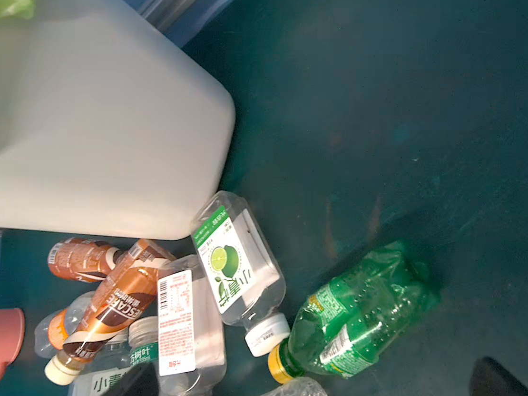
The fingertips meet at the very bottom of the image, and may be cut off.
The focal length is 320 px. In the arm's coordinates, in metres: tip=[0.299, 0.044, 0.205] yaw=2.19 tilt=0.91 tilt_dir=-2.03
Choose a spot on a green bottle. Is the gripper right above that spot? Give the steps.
Green bottle: at (361, 312)
Where the gripper would land: (429, 329)
Error right in the image ≈ -0.040 m
Error up in the image ≈ 0.013 m
Image right, in the arm's axes = (cos(yaw), sin(yaw)) = (cos(2.19), sin(2.19)) = (-0.580, 0.814)
Image up, in the arm's axes = (-sin(yaw), cos(yaw)) = (-0.814, -0.580)
Move = error right × image right + error up × image up = -0.040 × (-0.580, 0.814) + 0.013 × (-0.814, -0.580) = (0.013, -0.040) m
Goal = tip + move = (0.299, 0.044) + (0.013, -0.040) = (0.312, 0.004) m
Distance to move = √(0.013² + (-0.040)²) = 0.042 m
Lined up (within 0.02 m)? 0.042 ≥ 0.02, so no
